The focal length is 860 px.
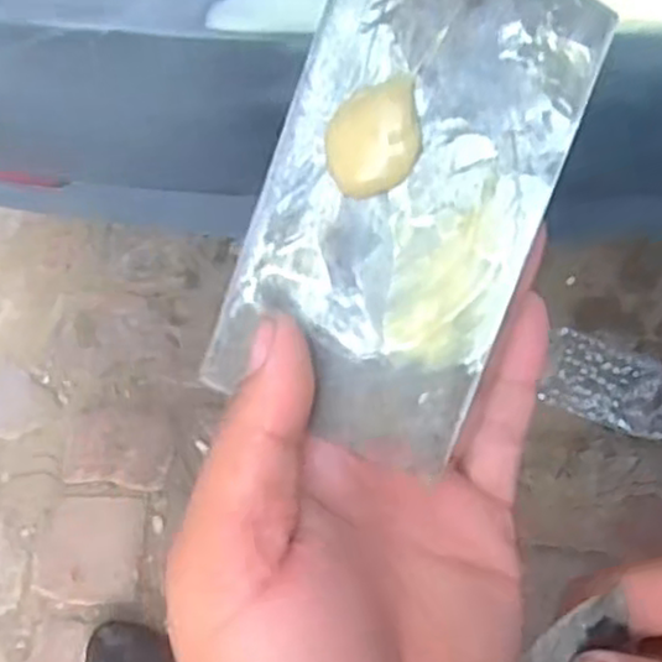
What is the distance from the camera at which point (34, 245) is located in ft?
3.380

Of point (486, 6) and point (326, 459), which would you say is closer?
point (486, 6)

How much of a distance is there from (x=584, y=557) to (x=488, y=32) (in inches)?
29.98

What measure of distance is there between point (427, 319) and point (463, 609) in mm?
78

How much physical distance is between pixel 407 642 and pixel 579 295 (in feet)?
2.629

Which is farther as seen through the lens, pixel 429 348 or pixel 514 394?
pixel 514 394

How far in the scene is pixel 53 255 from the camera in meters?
1.025

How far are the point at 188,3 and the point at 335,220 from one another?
187 mm

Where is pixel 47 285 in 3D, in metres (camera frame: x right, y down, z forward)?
(-0.326, -0.053, 1.015)

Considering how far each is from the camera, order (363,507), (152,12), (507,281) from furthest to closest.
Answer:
(152,12) > (363,507) > (507,281)

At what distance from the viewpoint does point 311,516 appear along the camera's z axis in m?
0.218

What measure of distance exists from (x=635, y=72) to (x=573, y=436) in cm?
58.7

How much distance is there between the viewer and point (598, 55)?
20.2 cm

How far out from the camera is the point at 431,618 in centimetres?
22.1

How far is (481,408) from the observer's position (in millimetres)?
247

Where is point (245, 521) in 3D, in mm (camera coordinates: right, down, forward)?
(-20, 44, 201)

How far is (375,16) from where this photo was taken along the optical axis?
0.731 ft

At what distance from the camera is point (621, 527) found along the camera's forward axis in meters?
0.856

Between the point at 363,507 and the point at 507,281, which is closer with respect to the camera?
the point at 507,281

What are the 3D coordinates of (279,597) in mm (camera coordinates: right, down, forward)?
(-11, 60, 193)

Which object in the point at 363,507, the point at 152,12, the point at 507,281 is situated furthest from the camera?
the point at 152,12

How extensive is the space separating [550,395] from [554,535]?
0.147 meters

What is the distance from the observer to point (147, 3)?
1.217 ft
